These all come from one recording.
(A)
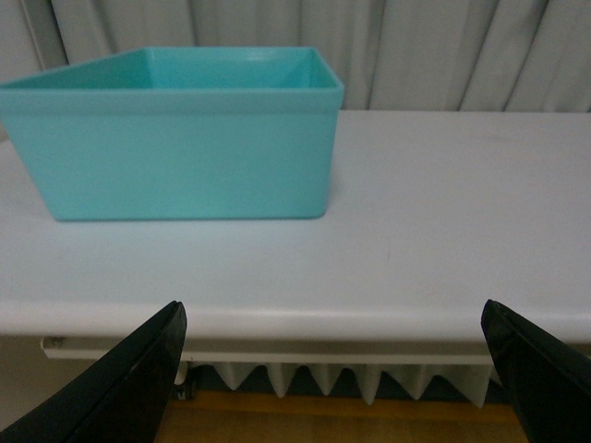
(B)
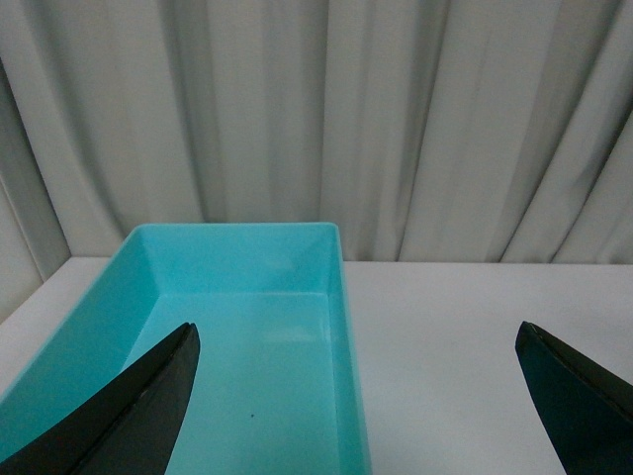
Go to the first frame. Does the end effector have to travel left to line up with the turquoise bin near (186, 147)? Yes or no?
Yes

